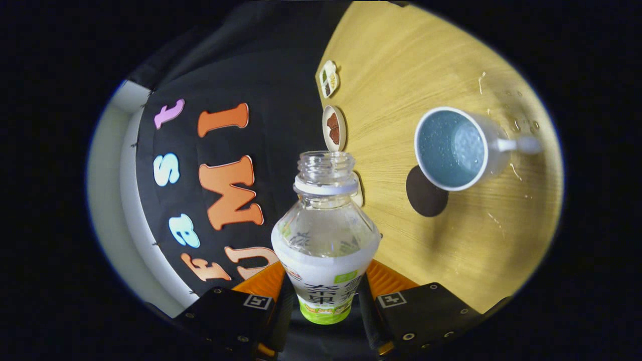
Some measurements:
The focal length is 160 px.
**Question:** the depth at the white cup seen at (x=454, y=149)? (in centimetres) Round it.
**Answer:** The white cup seen at (x=454, y=149) sits about 16 centimetres away.

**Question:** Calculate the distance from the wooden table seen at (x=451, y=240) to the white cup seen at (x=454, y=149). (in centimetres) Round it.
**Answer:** 17 centimetres or so.

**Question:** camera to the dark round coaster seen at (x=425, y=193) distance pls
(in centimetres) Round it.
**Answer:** Somewhere near 25 centimetres.

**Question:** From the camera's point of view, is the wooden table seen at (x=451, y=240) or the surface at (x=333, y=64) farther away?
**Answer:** Looks like the surface at (x=333, y=64).

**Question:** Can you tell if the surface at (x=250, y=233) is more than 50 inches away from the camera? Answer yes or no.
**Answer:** no

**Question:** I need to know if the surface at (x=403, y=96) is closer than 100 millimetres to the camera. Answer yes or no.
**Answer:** no

